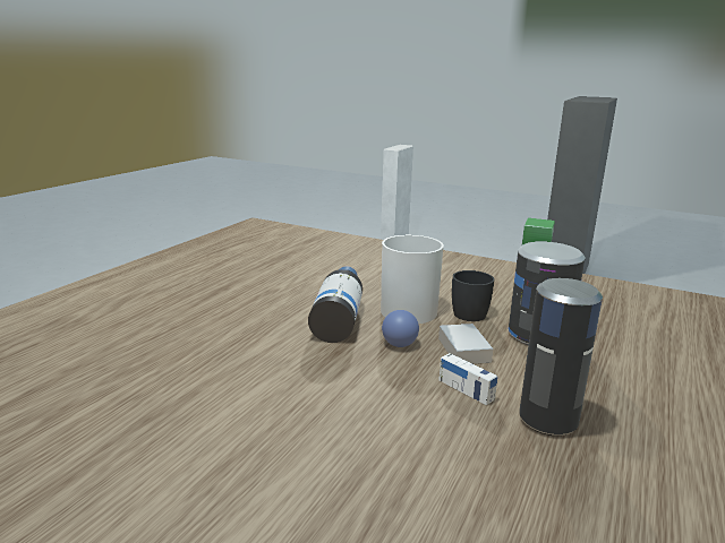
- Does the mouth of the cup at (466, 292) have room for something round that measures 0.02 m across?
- Yes.
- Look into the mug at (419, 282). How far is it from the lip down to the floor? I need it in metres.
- Around 0.09 m.
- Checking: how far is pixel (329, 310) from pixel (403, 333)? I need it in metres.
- Around 0.09 m.
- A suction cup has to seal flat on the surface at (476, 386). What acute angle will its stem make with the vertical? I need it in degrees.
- Around 90 deg.
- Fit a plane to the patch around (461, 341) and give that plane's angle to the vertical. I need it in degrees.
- Around 90 deg.
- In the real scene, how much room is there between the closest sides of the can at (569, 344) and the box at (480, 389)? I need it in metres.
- Around 0.03 m.
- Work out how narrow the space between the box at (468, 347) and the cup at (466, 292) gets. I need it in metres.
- Around 0.04 m.
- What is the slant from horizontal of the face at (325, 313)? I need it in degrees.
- Around 90 deg.
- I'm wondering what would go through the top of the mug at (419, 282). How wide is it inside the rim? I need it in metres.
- Around 0.07 m.
